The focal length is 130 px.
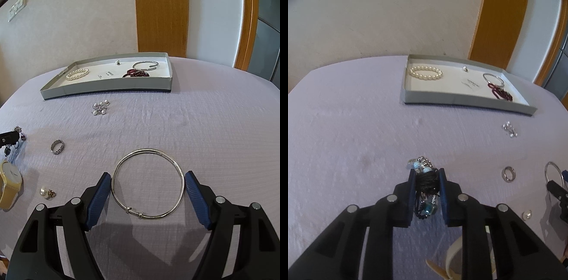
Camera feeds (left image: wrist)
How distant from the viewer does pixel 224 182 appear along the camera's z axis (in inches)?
4.49

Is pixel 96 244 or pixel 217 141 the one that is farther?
pixel 217 141

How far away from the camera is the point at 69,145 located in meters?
0.160

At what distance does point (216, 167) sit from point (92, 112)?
7.45 inches

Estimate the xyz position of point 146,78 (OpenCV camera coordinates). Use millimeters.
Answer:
(9, -102, 202)

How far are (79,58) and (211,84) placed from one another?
0.494 meters

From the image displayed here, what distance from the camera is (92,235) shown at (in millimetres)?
93

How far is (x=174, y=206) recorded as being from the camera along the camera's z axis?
0.351 ft

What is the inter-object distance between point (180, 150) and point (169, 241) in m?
0.097

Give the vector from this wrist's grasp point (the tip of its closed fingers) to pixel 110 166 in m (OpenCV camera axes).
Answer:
(-0.040, -0.009, 0.009)

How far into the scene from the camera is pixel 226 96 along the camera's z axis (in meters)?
0.212

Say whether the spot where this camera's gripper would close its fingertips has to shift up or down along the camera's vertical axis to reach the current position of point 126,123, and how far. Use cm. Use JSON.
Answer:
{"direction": "up", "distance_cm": 5.9}

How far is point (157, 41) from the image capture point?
34.4 centimetres

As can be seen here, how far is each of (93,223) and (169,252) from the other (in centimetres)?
7.0

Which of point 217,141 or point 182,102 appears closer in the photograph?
point 217,141

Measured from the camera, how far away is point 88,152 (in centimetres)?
15.1

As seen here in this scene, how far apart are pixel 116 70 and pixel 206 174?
31.2 centimetres

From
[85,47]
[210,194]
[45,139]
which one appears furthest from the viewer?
[85,47]

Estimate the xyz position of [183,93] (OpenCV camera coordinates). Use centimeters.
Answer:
(7.6, -8.2, 21.6)

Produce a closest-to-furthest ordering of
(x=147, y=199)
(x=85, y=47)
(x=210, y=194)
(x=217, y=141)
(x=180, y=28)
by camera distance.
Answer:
(x=210, y=194), (x=147, y=199), (x=217, y=141), (x=180, y=28), (x=85, y=47)

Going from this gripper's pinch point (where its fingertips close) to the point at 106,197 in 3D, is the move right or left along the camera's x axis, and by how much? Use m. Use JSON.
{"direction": "left", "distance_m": 0.036}

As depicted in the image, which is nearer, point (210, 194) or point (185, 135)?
point (210, 194)

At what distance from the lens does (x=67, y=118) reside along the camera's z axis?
0.642ft

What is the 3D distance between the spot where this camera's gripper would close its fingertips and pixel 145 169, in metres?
0.008

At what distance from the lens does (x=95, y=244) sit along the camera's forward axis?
8.7cm

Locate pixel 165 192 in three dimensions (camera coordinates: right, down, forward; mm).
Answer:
(24, 49, 116)

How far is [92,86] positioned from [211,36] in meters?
0.412
